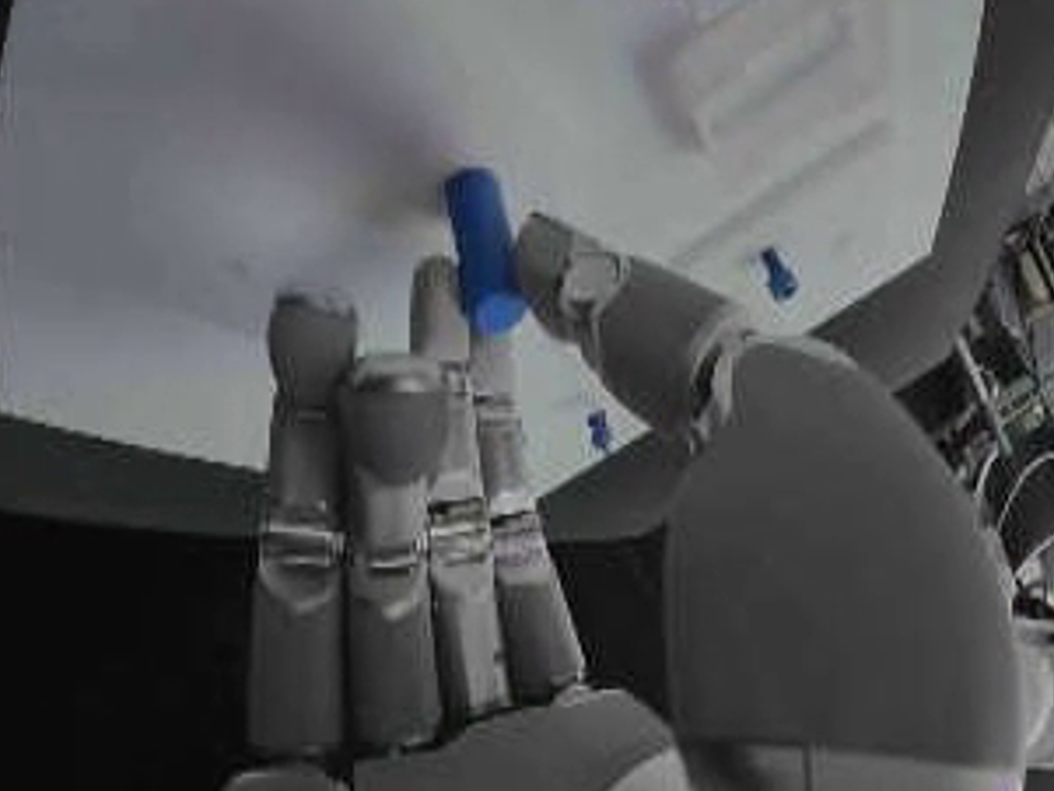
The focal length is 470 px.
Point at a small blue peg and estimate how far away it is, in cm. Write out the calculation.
Position in the image: (481, 250)
Opposite edges: (469, 168), (497, 330)
Apparent size = sqrt((497 - 469)^2 + (330 - 168)^2) = 164 px
Actual size: about 4.2 cm
Distance = focal length * actual size / apparent size = 470 * 4.2 / 164 = 12.0 cm
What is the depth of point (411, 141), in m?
0.120
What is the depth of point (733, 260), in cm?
21.0
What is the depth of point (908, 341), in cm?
44.5
